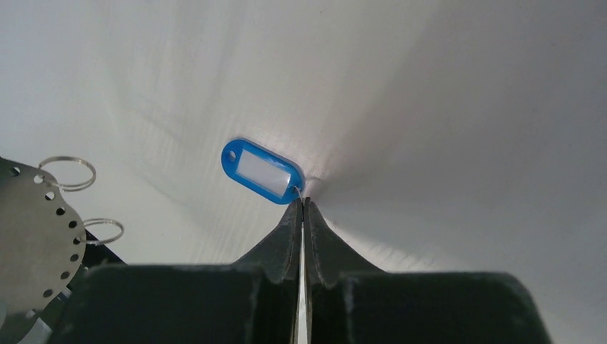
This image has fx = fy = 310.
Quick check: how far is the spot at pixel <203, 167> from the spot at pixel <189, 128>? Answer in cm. 2.4 cm
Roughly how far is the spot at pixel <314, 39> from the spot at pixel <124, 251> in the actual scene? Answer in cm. 21.4 cm
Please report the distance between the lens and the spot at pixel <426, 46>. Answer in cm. 11.9 cm
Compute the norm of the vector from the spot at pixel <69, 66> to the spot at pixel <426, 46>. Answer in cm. 22.4 cm
